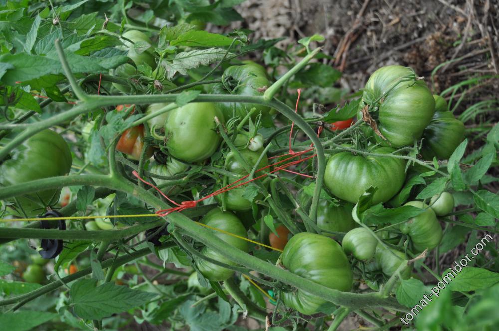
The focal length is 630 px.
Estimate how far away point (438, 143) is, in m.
0.84
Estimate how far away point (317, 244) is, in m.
0.71
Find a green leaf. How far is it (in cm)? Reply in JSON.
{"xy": [104, 298], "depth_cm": 69.4}
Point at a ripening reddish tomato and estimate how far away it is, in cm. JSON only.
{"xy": [132, 142], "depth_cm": 80.1}
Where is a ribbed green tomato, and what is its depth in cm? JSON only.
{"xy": [315, 268], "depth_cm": 69.8}
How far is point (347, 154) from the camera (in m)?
0.78
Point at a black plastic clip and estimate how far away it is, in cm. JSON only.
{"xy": [52, 244], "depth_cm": 72.2}
